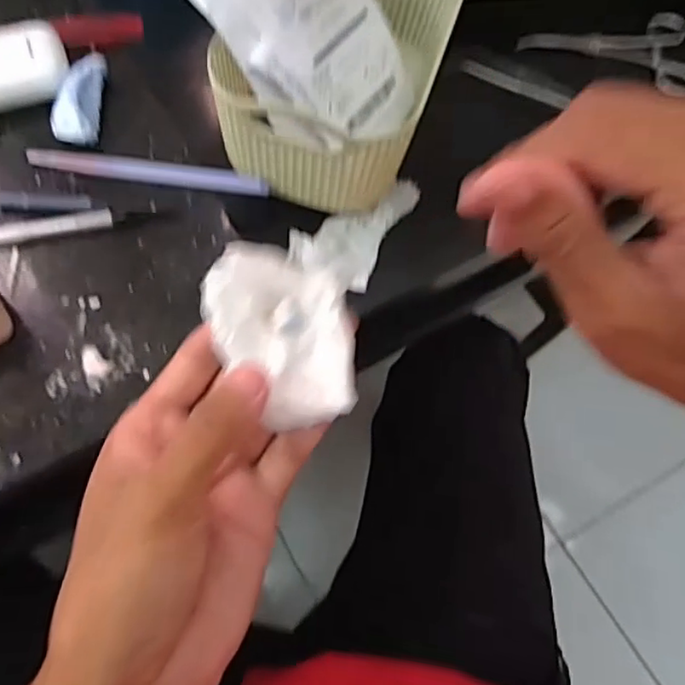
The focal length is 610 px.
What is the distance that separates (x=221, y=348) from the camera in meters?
0.229

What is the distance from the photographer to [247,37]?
320mm

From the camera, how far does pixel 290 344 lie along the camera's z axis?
0.233 metres

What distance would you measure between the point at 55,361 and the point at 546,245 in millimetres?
245

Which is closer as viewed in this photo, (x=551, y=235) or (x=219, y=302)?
(x=551, y=235)

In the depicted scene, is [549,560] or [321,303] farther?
[549,560]

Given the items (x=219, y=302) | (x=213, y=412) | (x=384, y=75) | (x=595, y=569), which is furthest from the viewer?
(x=595, y=569)

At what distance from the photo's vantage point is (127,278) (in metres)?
0.327

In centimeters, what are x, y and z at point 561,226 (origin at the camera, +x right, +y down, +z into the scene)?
(5.8, -3.1, 17.2)

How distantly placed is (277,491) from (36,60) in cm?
29.7

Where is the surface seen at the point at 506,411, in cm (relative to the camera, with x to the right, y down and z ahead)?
(16.5, 7.1, 64.8)

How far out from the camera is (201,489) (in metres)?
0.197

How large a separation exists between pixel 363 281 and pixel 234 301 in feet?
0.473

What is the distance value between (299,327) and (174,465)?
71 mm

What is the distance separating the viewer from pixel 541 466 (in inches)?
42.83

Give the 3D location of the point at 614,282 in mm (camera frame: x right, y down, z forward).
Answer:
(75, -17, 180)

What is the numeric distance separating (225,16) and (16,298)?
18.6cm

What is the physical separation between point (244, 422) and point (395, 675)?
0.353 m

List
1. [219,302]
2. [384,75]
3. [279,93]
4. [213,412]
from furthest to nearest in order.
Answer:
[384,75] → [279,93] → [219,302] → [213,412]

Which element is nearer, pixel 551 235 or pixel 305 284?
pixel 551 235

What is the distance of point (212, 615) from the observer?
20.7 cm

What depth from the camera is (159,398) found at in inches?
9.10

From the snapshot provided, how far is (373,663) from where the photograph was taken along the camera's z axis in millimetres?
497
